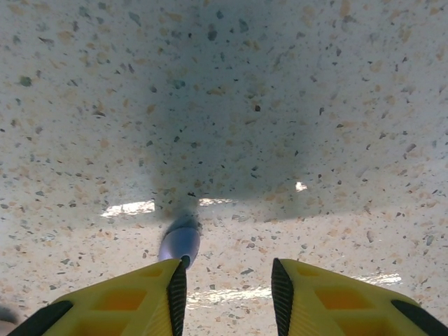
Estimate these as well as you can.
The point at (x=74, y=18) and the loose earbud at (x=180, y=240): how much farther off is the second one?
2.3 cm

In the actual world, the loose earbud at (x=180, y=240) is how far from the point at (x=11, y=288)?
8.6 cm

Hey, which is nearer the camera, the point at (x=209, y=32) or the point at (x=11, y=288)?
The point at (x=209, y=32)

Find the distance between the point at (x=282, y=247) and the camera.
11.6 cm

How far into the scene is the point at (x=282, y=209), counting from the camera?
10.9 cm

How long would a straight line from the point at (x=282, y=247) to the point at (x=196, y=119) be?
6.4 cm

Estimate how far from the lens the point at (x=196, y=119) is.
9.4 cm

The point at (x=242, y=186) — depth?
10.4 cm

